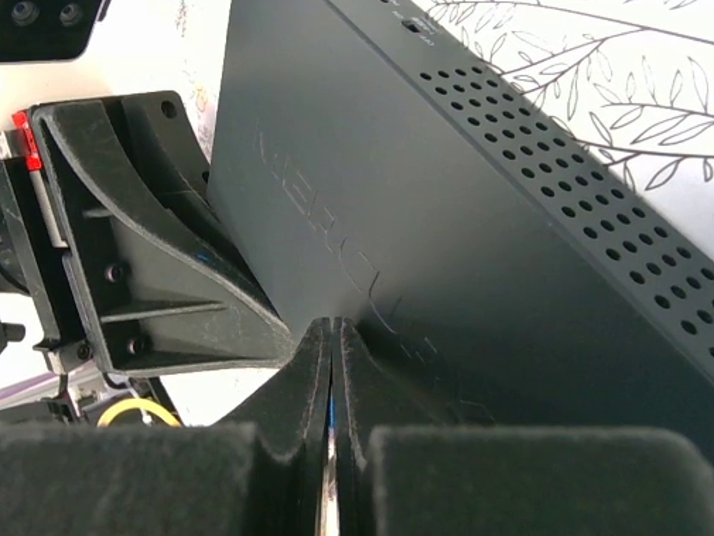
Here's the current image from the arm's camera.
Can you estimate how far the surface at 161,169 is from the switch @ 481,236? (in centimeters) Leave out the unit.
14.6
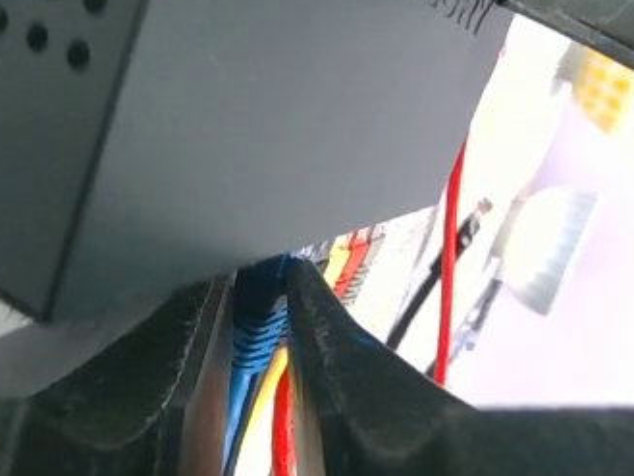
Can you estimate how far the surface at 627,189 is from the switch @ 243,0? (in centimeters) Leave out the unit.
74.2
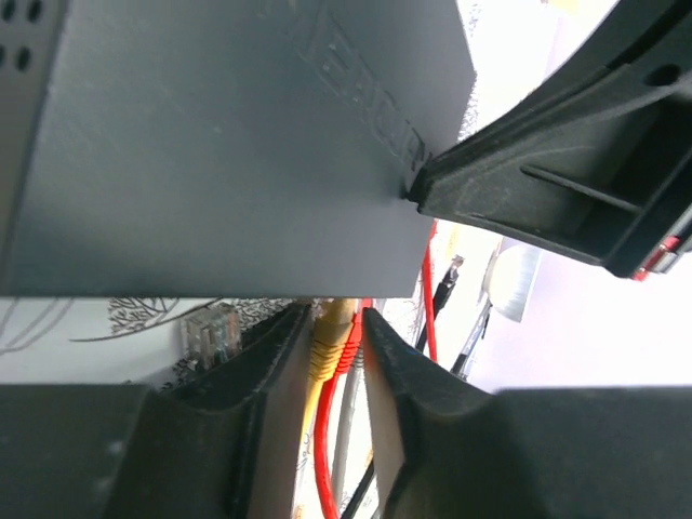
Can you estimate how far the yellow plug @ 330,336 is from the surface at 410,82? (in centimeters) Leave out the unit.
8.5
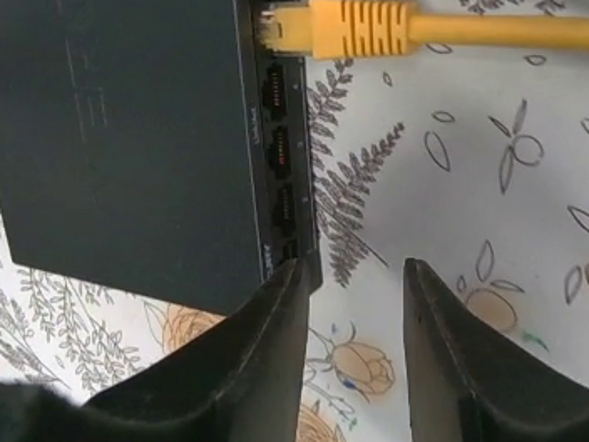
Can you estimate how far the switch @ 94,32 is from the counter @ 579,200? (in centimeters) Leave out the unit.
11.9
